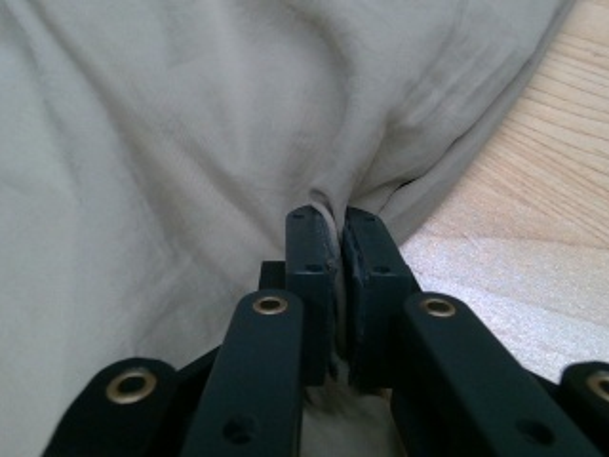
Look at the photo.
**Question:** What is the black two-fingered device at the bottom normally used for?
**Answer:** It is used to grip and hold objects.

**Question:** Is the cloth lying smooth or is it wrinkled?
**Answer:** Wrinkled, with soft folds

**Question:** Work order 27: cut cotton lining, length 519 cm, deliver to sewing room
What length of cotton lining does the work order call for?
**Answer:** 519 cm

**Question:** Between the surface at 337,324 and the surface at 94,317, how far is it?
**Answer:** 2 inches.

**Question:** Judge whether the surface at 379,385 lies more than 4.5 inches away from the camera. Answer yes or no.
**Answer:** No.

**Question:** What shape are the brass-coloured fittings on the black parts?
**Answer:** Round rings

